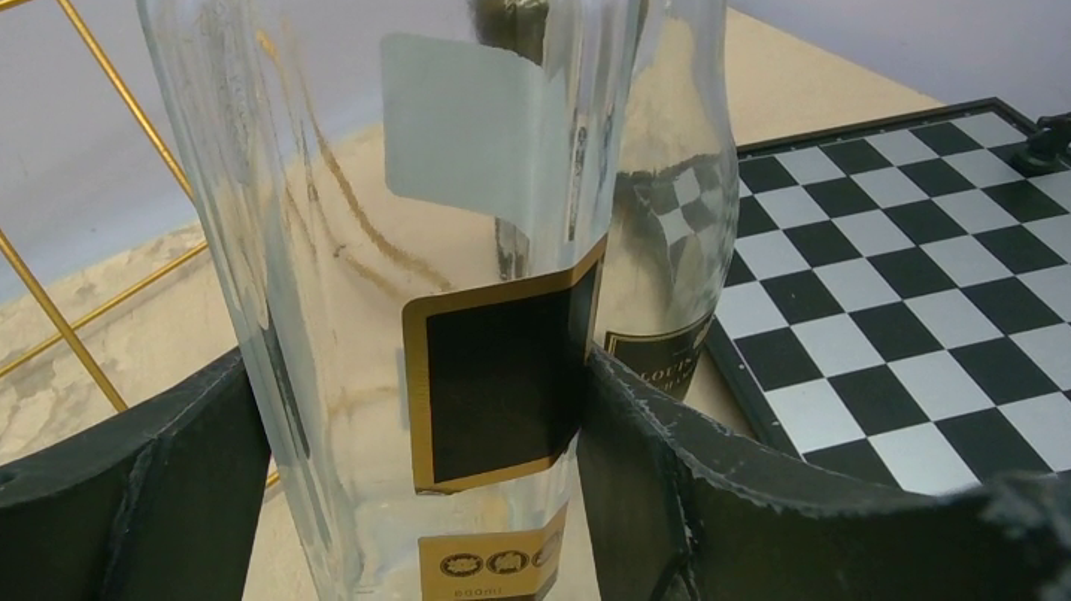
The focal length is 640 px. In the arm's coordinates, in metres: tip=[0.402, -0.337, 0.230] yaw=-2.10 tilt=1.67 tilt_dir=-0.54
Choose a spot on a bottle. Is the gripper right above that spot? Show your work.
Bottle: at (375, 127)
Where the gripper would land: below the image
Gap right in the image ≈ 0.002 m
Gap up in the image ≈ -0.017 m, after correcting for the viewing angle (in raw pixels, the point is above the landing spot)
Image right, in the arm's axes = (cos(yaw), sin(yaw)) = (cos(-2.10), sin(-2.10)) = (-0.505, -0.863)
Image up, in the arm's axes = (-sin(yaw), cos(yaw)) = (0.863, -0.505)
Move = gap right × image right + gap up × image up = 0.002 × (-0.505, -0.863) + (-0.017) × (0.863, -0.505) = (-0.016, 0.007) m
Goal = tip + move = (0.402, -0.337) + (-0.016, 0.007) = (0.386, -0.330) m
Length of the move = √((-0.016)² + 0.007²) = 0.017 m
Lined up (within 0.02 m)? 0.017 < 0.02, so yes
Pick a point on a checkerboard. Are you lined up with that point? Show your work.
Checkerboard: at (892, 346)
Where the gripper would land: below the image
Gap right in the image ≈ 0.234 m
Gap up in the image ≈ 0.127 m
Image right, in the arm's axes = (cos(yaw), sin(yaw)) = (cos(-2.10), sin(-2.10)) = (-0.505, -0.863)
Image up, in the arm's axes = (-sin(yaw), cos(yaw)) = (0.863, -0.505)
Move = gap right × image right + gap up × image up = 0.234 × (-0.505, -0.863) + 0.127 × (0.863, -0.505) = (-0.009, -0.266) m
Goal = tip + move = (0.402, -0.337) + (-0.009, -0.266) = (0.393, -0.603) m
Length of the move = √((-0.009)² + (-0.266)²) = 0.266 m
Lined up (within 0.02 m)? 0.266 ≥ 0.02, so no
